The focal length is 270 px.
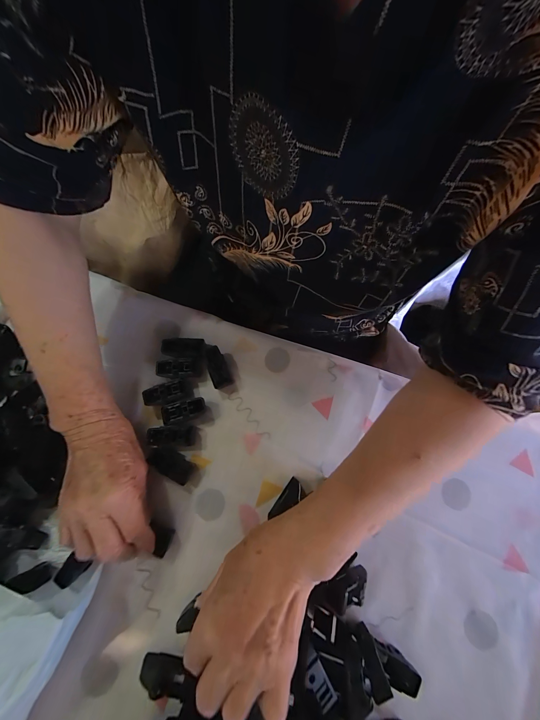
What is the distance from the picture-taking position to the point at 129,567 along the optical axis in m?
0.279

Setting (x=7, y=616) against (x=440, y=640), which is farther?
(x=440, y=640)

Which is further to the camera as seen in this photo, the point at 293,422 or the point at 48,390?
the point at 293,422

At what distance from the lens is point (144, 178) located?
38.2 centimetres

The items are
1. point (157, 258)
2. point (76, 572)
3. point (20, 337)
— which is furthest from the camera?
point (157, 258)

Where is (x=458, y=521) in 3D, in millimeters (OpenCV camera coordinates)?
(206, 177, 290)

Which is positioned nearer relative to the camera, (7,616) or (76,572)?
(7,616)

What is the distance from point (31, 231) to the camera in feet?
0.741

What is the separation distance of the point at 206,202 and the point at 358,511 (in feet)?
1.047

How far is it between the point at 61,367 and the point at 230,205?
0.222 metres

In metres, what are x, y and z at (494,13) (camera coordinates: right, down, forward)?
(0.095, -0.146, 0.112)

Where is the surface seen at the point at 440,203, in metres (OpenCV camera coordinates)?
(0.115, -0.106, 0.180)

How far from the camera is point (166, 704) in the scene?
0.252 m

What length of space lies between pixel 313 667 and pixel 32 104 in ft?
1.519

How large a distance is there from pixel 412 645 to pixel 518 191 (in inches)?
15.28

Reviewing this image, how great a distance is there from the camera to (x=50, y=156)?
20.3 centimetres

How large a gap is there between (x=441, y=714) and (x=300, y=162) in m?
0.481

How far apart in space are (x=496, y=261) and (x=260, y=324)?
30.9 cm

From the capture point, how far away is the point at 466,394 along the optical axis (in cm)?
21.0

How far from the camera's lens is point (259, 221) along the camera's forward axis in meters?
0.252

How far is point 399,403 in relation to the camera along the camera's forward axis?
258 millimetres

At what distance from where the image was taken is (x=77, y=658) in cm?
25.6

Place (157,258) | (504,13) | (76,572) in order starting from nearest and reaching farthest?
(504,13) → (76,572) → (157,258)
